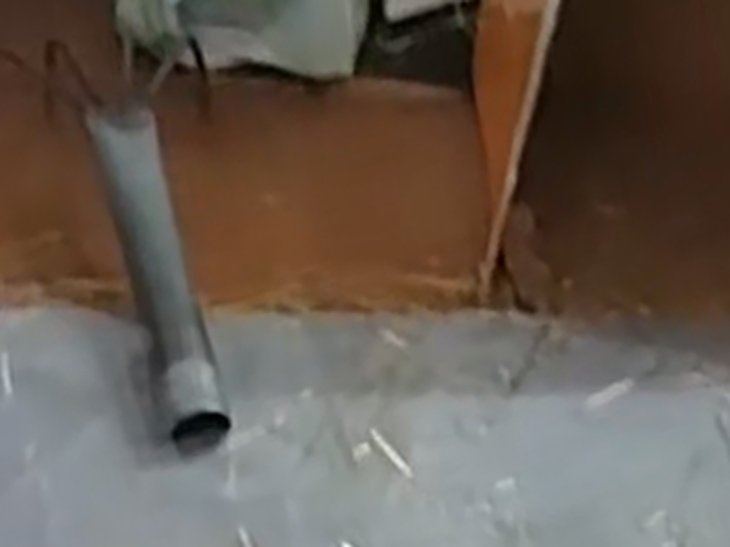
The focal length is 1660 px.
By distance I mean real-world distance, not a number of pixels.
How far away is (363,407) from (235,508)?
0.266 ft

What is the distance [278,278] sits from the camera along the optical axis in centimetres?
77.4

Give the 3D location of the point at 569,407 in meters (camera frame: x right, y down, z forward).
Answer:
(0.082, 0.054, 0.661)

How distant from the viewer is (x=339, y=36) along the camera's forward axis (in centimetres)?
92.1

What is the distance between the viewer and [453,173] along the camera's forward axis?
0.874m

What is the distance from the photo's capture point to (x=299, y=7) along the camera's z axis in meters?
0.909

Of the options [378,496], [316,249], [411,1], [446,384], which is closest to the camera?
[378,496]

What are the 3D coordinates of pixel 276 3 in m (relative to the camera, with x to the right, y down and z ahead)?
(-0.048, -0.149, 0.914)

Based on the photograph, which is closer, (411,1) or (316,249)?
(316,249)

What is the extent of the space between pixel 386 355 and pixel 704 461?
138 mm

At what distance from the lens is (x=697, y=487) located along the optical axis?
2.054ft

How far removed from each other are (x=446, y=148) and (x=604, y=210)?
111mm

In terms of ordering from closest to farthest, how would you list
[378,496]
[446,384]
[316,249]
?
[378,496] < [446,384] < [316,249]

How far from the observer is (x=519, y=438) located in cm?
64.6

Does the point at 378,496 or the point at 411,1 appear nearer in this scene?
the point at 378,496

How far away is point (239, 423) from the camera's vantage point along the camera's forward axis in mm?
640

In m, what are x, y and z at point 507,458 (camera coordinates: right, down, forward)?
(0.055, 0.071, 0.636)

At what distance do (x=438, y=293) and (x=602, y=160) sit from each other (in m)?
0.125

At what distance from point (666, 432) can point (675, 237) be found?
0.186 m

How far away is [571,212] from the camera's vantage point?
83.2 centimetres

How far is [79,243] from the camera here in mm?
775

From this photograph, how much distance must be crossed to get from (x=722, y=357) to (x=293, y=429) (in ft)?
0.634
